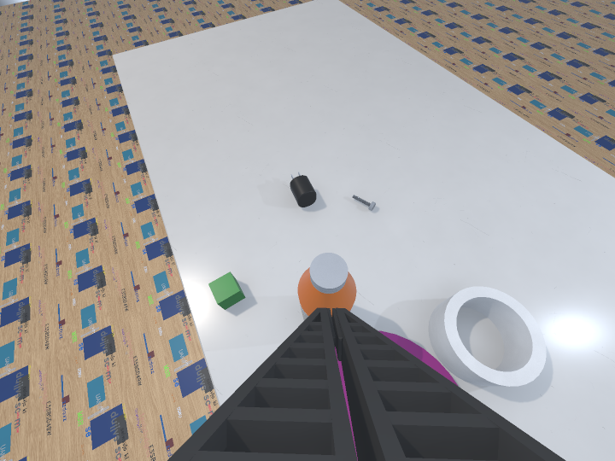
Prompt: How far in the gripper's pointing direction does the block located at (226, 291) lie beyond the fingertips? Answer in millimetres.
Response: 192

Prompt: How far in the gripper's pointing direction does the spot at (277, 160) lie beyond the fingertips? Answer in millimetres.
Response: 358

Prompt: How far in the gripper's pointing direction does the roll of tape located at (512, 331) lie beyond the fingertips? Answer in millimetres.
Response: 171

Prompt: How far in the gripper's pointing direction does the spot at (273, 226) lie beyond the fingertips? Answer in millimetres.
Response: 280

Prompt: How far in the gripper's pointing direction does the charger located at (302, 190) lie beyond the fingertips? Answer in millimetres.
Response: 271

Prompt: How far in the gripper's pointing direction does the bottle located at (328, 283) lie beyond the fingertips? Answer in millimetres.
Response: 64

